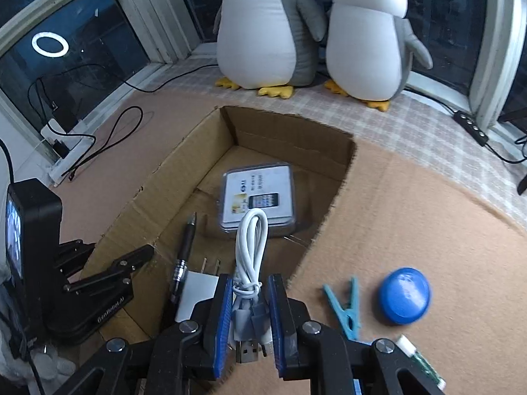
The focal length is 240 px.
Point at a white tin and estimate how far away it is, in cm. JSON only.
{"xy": [258, 196], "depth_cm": 22.0}
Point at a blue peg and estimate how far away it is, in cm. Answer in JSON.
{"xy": [354, 309], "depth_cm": 17.3}
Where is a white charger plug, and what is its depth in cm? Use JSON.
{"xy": [196, 291], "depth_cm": 19.1}
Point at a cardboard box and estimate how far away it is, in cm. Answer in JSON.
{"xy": [288, 124], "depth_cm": 22.8}
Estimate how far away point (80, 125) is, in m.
0.420
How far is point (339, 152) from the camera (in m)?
0.214
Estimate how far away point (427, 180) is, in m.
0.218
